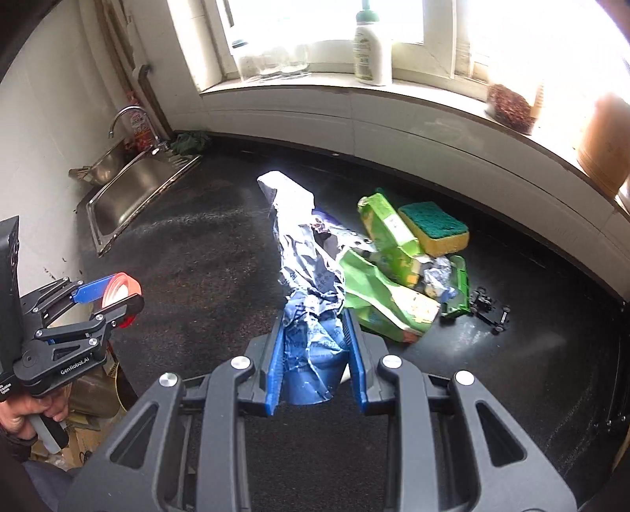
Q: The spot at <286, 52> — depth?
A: I'd estimate 34.5 cm.
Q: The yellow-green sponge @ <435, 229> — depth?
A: I'd estimate 27.3 cm.
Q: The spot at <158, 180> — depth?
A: I'd estimate 55.8 cm.
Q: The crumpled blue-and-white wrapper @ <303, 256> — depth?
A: I'd estimate 12.5 cm.
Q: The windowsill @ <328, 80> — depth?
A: I'd estimate 32.7 cm.
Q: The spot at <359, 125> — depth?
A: I'd estimate 34.3 cm.
